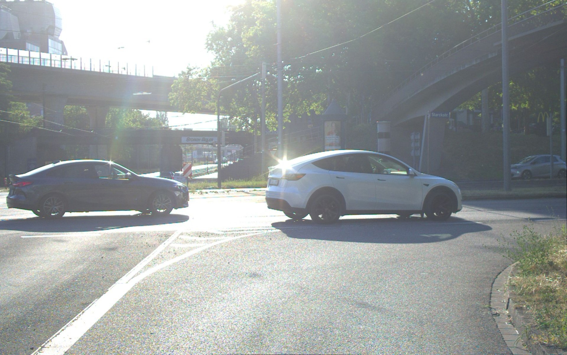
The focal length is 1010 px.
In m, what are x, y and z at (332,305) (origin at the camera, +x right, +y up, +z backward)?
(0.53, -1.35, -10.48)

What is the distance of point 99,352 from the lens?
7.82 m

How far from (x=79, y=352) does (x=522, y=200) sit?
26137 millimetres

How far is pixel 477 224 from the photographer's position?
22.6 meters

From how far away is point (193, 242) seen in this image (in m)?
17.9

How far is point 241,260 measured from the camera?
14871 mm

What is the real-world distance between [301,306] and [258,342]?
2033mm

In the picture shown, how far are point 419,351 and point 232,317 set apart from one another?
2.26 m

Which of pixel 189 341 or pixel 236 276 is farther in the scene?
pixel 236 276

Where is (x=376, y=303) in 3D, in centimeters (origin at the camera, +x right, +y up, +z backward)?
(99, -135, -1064)

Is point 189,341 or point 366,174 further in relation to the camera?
point 366,174

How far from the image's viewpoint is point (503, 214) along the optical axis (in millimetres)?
25580

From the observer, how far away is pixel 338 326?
918 centimetres

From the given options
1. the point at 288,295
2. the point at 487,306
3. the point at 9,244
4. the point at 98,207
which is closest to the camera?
the point at 487,306

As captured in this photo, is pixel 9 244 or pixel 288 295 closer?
pixel 288 295

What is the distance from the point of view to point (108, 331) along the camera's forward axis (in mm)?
8833

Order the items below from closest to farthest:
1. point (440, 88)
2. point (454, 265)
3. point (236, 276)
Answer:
point (236, 276) < point (454, 265) < point (440, 88)

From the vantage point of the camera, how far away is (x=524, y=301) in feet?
32.6

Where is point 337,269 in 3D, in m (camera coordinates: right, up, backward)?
(0.77, -1.30, -13.85)

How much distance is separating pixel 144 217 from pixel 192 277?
12.3m

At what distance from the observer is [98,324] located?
30.3ft

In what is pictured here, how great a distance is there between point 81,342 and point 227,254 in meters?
7.46

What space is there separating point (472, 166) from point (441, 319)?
2512 inches
